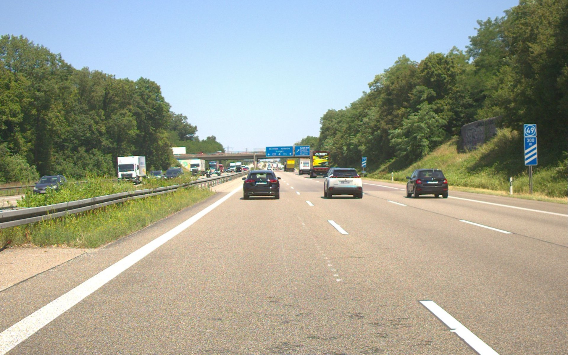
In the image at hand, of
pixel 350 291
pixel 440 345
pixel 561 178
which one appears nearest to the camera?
pixel 440 345

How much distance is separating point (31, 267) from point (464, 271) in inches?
255

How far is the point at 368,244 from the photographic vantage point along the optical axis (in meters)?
19.9

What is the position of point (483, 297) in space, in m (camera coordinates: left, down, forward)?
(-2.35, 1.43, 11.82)

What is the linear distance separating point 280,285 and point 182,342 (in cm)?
451

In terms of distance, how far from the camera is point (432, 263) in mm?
16117

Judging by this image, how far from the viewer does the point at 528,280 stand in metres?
13.6

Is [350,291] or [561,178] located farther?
[561,178]

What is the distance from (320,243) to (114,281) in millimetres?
7528

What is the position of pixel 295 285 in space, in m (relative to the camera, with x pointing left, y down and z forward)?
(-0.17, 1.42, 13.03)

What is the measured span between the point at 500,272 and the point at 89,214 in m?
14.4

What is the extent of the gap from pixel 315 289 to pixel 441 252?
6033 mm

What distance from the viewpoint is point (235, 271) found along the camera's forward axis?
583 inches

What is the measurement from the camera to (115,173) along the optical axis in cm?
3262

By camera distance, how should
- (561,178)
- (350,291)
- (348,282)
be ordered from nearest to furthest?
(350,291)
(348,282)
(561,178)

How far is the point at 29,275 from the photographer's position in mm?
14168

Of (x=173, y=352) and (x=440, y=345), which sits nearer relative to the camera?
(x=173, y=352)

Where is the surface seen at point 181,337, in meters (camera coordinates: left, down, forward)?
(0.90, 1.45, 9.06)

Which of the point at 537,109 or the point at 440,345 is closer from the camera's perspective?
the point at 440,345

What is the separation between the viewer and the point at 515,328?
31.6 ft

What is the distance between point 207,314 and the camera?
1040cm

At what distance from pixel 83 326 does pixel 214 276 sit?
15.0 ft

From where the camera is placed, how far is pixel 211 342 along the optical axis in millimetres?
8743
